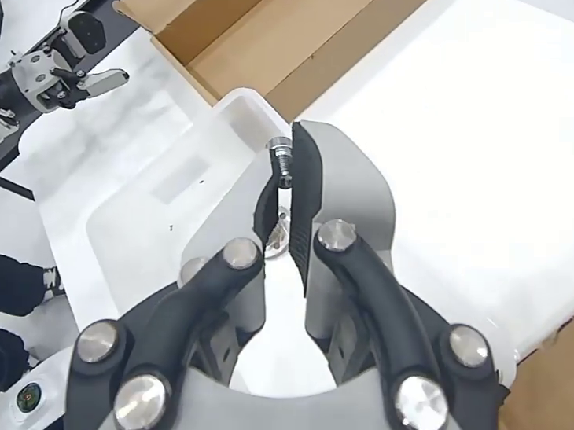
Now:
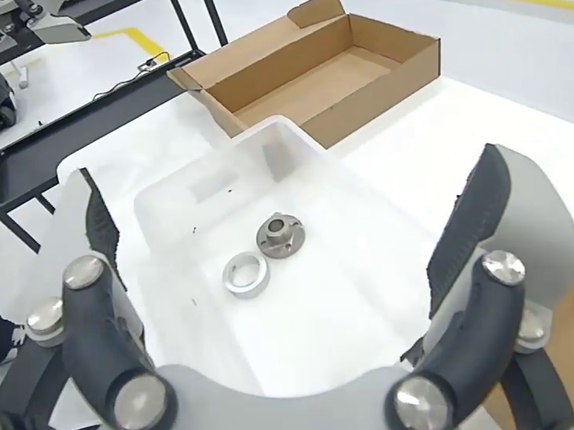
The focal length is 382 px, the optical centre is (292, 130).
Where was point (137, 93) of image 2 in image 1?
[99, 13]
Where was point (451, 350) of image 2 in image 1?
on the gripper
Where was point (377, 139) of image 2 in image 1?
[376, 82]
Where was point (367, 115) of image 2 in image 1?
[361, 49]
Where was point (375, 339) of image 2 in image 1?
hidden
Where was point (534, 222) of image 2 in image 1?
moved
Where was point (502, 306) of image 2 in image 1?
on the gripper
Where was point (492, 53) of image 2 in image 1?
out of view
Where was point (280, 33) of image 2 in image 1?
out of view
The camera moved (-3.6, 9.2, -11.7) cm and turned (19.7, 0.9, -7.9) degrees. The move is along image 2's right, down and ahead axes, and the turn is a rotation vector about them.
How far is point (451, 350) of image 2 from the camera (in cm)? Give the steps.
In image 1: it moves with the camera, so can't triangulate
Estimated depth ≈ 6.6 cm
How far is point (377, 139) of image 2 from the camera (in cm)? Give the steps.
In image 1: (376, 82)
Lens distortion: small
Without the rotation = (376, 82) rotated by (-19.7, -0.9, 7.9) degrees = (368, 226)
Parallax in y = 226 − 139 = 87 px
Pixels from centre = 226 − 130 = 96 px
Depth = (focal length × move down − pixels from centre × move ahead) / parallax = (382 × 9.2 − 96 × (-11.7)) / 87 = (3514.4 − (-1123.2)) / 87 = 4637.6 / 87 = 53.3 cm
